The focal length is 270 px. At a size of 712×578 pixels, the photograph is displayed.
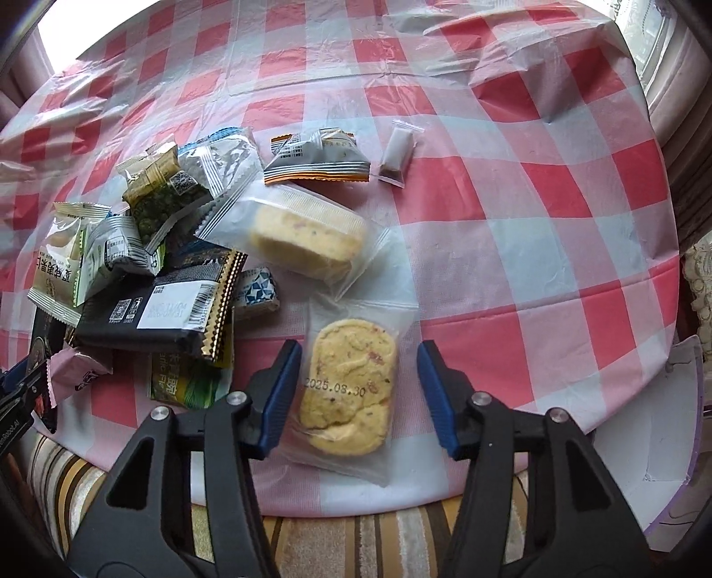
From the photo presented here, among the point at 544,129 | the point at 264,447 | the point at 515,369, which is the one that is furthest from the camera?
the point at 544,129

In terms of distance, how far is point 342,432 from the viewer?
0.322 ft

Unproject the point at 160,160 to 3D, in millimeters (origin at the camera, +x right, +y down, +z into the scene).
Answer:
(-114, -66, 115)

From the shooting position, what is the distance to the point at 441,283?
139 mm

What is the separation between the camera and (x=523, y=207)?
161 mm

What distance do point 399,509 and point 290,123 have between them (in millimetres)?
265

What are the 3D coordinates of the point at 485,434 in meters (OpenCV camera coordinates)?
(0.034, 0.043, 0.060)

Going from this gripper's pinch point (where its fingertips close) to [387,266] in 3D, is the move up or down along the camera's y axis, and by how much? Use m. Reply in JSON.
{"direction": "up", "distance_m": 0.042}

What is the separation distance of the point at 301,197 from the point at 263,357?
80mm

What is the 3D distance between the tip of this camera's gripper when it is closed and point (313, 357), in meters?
0.027

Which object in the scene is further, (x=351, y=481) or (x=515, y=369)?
(x=515, y=369)

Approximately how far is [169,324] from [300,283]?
6.9 centimetres

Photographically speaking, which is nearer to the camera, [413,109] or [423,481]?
[423,481]

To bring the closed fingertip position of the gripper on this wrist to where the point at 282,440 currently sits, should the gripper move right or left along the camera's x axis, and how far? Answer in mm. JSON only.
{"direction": "left", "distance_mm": 36}

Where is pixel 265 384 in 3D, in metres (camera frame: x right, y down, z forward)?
(-0.033, 0.037, 0.085)

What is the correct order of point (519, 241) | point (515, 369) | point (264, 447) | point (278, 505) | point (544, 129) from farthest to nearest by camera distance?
point (544, 129) → point (519, 241) → point (515, 369) → point (278, 505) → point (264, 447)

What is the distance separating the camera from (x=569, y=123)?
17.4 cm

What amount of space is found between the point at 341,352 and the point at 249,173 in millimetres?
107

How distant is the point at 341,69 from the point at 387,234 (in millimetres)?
215

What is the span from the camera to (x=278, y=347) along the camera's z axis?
0.126 meters

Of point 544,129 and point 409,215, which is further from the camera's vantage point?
point 544,129

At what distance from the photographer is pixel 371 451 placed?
9.7cm

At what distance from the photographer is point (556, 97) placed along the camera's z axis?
6.69 inches

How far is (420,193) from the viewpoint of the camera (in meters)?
0.163

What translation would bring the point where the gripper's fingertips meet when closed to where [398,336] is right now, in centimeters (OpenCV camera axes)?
(1.7, -0.8, -0.1)

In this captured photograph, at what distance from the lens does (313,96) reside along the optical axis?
0.695 feet

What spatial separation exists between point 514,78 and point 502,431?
11.54 inches
